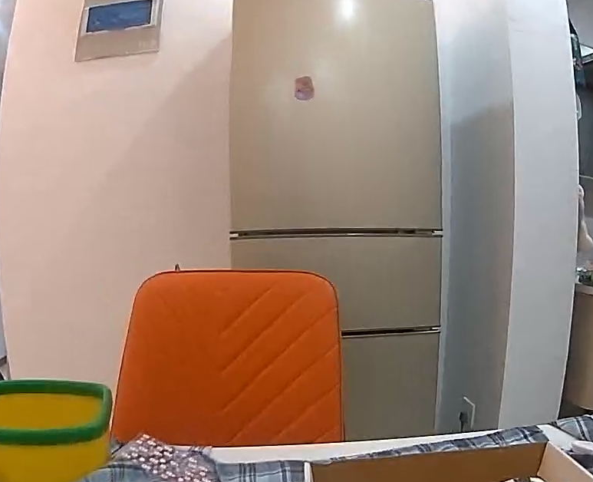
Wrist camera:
From where this photo was taken, how far away is the surface at 588,64 (m)? -> The depth is 1.7 m.
From where this photo was taken, how far away is the surface at 157,119 (m)? -> The depth is 1.6 m.
From where this photo was taken, how far away is the surface at 227,315 (m)? -> The depth is 0.7 m.
From where this photo was taken, how far away is the surface at 525,272 (m)? -> The depth is 1.3 m.
